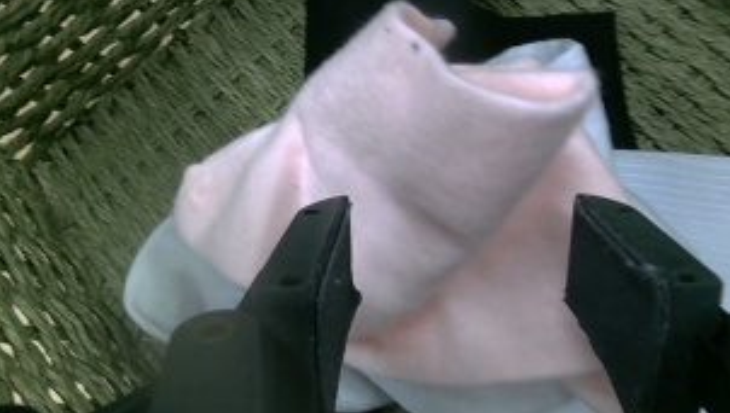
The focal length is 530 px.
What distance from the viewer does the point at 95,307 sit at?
0.642 ft

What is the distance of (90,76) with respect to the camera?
213 mm

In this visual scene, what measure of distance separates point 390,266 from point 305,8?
15.1 centimetres

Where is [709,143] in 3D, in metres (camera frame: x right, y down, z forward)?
(0.122, -0.022, 0.174)

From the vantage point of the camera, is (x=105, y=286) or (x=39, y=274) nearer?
(x=39, y=274)

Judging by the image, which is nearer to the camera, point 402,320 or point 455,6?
point 402,320

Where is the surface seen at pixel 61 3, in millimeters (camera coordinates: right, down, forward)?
(-100, -67, 183)

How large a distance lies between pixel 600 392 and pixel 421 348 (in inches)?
1.74

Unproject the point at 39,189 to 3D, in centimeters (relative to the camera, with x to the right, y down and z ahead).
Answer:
(-13.0, -0.7, 22.4)

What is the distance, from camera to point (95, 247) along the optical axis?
0.710ft

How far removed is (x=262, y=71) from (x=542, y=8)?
0.376 ft

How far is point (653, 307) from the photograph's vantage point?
67mm

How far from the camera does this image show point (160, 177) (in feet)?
0.713

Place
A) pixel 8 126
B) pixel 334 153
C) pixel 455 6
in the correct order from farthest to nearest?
pixel 8 126
pixel 455 6
pixel 334 153

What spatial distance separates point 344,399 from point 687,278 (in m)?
0.116

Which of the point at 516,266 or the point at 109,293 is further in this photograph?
the point at 109,293

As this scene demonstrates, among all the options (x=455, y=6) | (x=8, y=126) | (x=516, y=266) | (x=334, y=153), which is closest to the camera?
(x=334, y=153)

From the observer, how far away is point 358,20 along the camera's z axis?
203mm

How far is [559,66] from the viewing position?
4.92 inches

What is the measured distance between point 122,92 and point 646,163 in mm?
206

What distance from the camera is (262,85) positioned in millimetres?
217

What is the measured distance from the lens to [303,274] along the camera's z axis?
0.252 ft

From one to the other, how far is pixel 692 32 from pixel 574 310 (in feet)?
0.478
